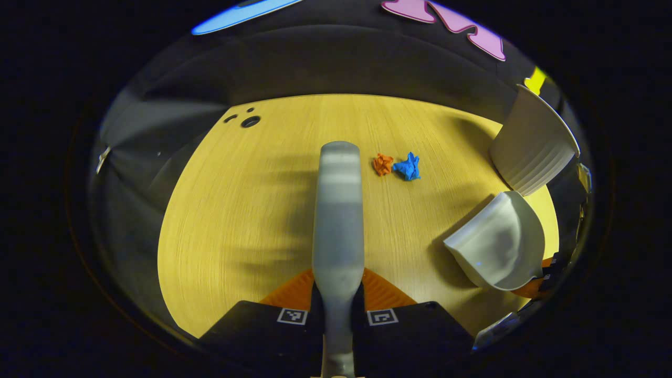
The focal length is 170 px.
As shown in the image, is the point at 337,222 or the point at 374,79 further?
the point at 374,79

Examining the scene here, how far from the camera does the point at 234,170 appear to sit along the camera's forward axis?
0.253 m

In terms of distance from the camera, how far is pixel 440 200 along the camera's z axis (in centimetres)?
22.4

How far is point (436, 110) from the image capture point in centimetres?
36.0

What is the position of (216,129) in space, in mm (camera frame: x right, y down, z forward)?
(-314, -185, 328)

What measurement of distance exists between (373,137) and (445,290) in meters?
0.312

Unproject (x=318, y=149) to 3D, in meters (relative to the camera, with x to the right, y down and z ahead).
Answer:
(-0.029, -0.082, 0.274)

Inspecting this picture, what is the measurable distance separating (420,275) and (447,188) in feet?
0.533

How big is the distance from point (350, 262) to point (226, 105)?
554mm

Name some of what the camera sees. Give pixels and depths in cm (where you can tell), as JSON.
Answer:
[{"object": "orange scrap", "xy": [382, 164], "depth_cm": 24.3}, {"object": "dustpan", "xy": [499, 241]}, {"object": "wooden desktop", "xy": [241, 199], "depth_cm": 22.4}, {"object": "bin", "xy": [533, 142]}, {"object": "grey broom", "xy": [338, 210], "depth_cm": 11.7}]

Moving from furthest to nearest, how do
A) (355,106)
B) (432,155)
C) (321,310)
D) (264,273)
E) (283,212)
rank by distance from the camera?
(355,106), (432,155), (283,212), (264,273), (321,310)

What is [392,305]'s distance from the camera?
0.238 feet

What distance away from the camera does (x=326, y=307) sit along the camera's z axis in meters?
0.087

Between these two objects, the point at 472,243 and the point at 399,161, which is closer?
the point at 472,243

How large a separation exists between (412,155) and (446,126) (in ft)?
0.692

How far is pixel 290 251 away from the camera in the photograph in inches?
7.41

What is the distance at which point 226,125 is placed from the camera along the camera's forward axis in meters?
0.332

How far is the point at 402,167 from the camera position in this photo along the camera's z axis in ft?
0.778
